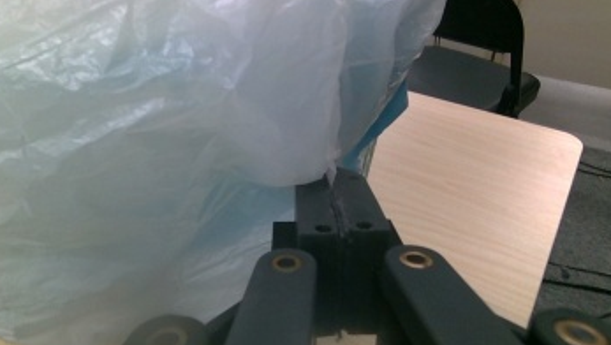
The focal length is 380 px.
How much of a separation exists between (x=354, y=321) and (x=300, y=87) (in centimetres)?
5.8

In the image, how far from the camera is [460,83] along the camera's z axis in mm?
1053

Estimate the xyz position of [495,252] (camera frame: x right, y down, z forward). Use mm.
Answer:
(171, 72, 348)

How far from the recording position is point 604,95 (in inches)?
53.51

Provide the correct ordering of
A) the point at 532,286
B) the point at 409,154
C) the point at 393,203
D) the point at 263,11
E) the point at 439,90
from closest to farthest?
the point at 263,11 < the point at 532,286 < the point at 393,203 < the point at 409,154 < the point at 439,90

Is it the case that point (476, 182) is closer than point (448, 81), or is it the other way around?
point (476, 182)

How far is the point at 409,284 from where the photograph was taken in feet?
0.21

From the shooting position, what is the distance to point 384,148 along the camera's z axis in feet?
1.55

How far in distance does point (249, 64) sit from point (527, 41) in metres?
1.61

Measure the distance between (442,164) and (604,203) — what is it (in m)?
1.18

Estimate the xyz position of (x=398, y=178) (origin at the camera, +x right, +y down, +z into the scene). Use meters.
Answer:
(0.103, 0.007, 0.429)

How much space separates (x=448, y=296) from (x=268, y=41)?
0.07 metres

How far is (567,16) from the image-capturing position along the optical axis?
4.251 feet

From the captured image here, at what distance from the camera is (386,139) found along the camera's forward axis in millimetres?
486

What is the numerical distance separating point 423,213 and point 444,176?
0.217 feet

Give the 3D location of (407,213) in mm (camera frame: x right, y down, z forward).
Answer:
(102, 42, 388)

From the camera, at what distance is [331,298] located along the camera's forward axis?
0.270 feet

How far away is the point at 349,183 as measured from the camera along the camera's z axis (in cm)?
10.8

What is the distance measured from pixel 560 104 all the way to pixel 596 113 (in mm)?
113

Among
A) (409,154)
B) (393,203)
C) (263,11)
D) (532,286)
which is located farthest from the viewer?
(409,154)

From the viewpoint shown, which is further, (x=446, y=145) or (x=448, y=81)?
(x=448, y=81)

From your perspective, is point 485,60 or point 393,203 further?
point 485,60

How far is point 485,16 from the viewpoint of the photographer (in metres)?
0.75
